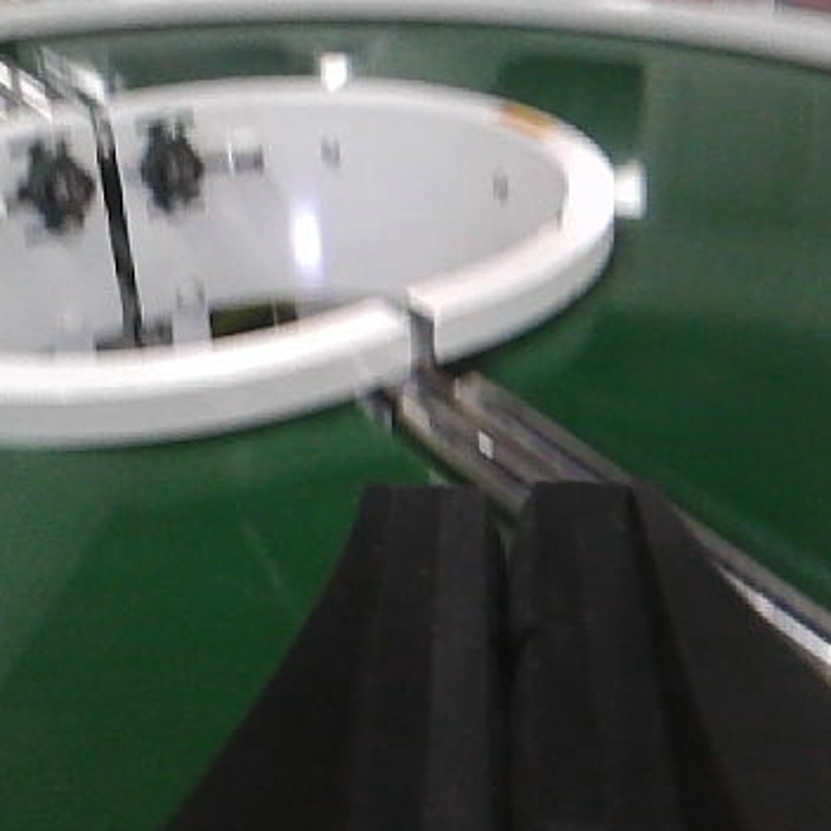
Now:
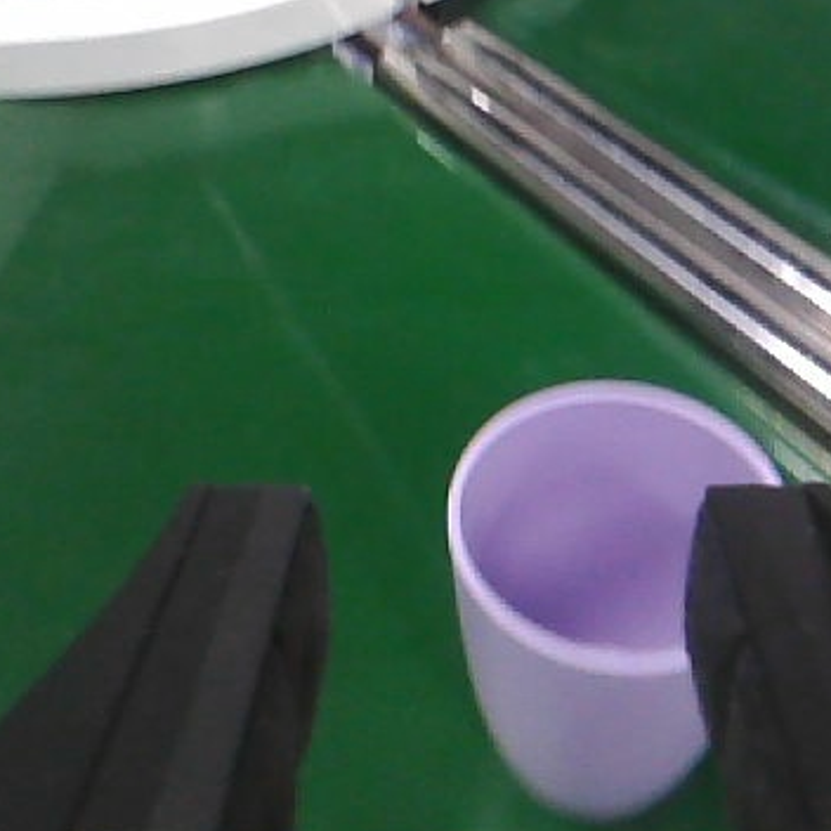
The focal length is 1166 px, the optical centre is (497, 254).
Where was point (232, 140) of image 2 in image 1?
[266, 481]
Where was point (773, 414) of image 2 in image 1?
hidden
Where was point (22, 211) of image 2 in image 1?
[78, 545]
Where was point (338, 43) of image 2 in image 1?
[361, 396]
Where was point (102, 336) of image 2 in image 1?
[144, 659]
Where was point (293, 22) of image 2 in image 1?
[323, 378]
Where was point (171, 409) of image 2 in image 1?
[204, 727]
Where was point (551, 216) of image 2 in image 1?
hidden
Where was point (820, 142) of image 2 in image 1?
[787, 484]
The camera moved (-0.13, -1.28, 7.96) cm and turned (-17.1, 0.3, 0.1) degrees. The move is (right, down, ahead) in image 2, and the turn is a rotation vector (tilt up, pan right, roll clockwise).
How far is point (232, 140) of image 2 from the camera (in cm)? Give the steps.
Match in image 1: (266, 481)
Lens distortion: small
Corrected for the turn = (266, 481) rotated by (17.1, -0.3, -0.1) degrees = (263, 130)
Disparity in x = 263 - 232 = 31 px
Pixels from centre = 263 - 497 = -234 px
Depth = (focal length * move right - pixels from centre * move ahead) / disparity = (1166 * (-0.13) - (-234) * 7.96) / 31 = (-151.58 - (-1862.64)) / 31 = 1711.06 / 31 = 55.2 cm
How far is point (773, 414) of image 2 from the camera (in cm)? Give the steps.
Match in image 1: hidden, so can't triangulate
Depth by eye: about 42.3 cm
